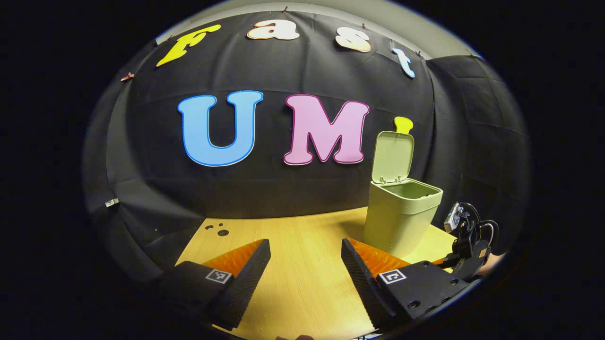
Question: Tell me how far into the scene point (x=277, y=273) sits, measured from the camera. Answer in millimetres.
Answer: 361 mm, roughly.

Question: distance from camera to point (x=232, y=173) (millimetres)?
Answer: I'd estimate 543 mm.

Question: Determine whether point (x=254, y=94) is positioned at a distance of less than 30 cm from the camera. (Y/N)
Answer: N

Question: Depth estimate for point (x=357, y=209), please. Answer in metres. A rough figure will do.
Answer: I'd say 0.76 m.

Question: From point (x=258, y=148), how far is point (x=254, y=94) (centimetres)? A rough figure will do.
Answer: Roughly 23 cm in a straight line.

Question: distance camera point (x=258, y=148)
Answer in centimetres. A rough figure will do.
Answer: 53 cm from the camera.

